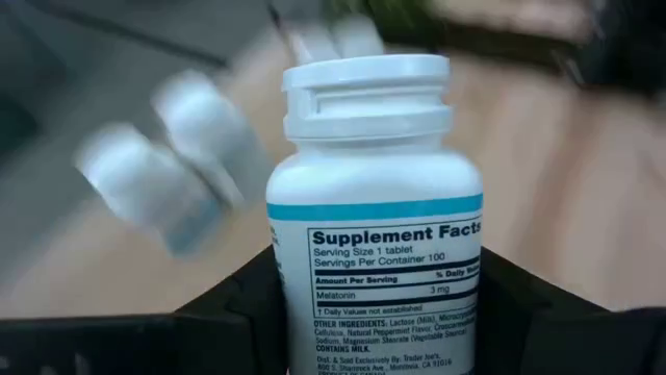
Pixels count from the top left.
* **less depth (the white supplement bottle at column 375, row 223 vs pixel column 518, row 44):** the white supplement bottle at column 375, row 223
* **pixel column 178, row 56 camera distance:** 242.8 cm
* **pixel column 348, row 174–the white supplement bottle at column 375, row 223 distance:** 1.1 cm
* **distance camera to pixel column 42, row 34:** 285.0 cm
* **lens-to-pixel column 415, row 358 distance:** 7.1 cm
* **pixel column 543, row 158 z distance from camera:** 39.9 cm
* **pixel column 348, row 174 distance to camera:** 6.8 cm
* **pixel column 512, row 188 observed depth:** 38.5 cm
